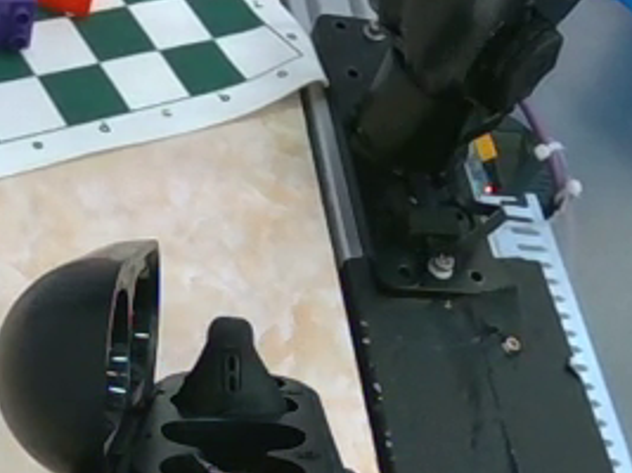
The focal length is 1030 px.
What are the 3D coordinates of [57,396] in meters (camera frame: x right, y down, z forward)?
(-0.031, 0.019, 0.119)

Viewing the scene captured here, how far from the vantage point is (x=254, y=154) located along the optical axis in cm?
55.3

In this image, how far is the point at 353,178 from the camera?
1.826 ft

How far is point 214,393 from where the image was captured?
0.414 feet

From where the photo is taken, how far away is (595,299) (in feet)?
1.861

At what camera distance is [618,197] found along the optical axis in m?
0.628

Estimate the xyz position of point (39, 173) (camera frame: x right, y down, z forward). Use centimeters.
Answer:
(-13.5, -3.0, 49.4)

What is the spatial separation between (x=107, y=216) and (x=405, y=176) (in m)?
0.163

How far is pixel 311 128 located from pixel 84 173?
0.139 m

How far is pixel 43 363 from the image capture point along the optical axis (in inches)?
4.80

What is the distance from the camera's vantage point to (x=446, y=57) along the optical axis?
1.555 feet

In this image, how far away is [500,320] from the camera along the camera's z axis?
528mm

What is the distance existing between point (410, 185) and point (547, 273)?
8.9cm

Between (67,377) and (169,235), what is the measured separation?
0.381 meters

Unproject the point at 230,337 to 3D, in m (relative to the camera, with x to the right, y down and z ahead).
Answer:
(-0.011, 0.013, 0.130)

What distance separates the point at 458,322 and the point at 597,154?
0.607 ft

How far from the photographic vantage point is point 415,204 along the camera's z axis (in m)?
0.547
